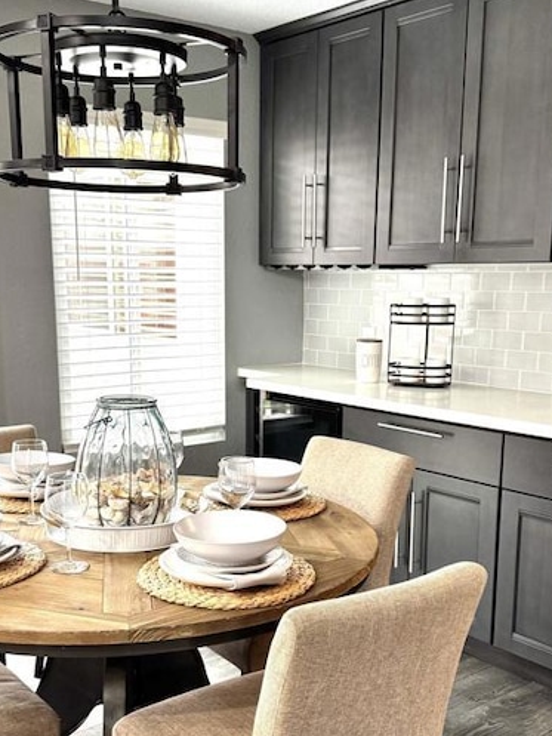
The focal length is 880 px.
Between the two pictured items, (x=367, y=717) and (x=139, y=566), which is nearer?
(x=367, y=717)

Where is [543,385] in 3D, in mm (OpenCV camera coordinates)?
(1108, 79, 3700)

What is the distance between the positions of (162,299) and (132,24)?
2638 mm

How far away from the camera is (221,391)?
447 centimetres

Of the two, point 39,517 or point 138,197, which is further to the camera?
point 138,197

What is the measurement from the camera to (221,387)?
4477 mm

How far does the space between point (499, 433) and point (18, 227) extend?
6.90 ft

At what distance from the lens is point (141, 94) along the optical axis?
12.2 ft

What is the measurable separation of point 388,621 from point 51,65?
3.76 feet

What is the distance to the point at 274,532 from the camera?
186 centimetres

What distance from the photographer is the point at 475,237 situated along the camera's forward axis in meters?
3.54

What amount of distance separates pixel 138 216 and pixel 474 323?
5.19ft

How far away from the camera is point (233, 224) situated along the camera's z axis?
4446 millimetres

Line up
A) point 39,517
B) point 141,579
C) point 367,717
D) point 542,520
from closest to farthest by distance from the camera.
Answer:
point 367,717 < point 141,579 < point 39,517 < point 542,520

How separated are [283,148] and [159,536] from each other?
2795 millimetres

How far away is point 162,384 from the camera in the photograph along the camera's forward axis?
4.24 metres

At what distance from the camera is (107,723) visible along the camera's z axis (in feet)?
6.17

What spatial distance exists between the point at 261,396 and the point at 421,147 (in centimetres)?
134

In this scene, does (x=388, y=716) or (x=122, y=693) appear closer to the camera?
(x=388, y=716)

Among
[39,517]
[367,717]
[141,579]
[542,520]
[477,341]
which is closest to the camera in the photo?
[367,717]

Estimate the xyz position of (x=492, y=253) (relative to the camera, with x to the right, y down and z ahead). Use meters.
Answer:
(0.83, -0.43, 3.49)

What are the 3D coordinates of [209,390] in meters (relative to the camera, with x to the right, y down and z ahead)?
(-0.33, 0.12, 4.43)

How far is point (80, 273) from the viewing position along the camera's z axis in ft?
12.8
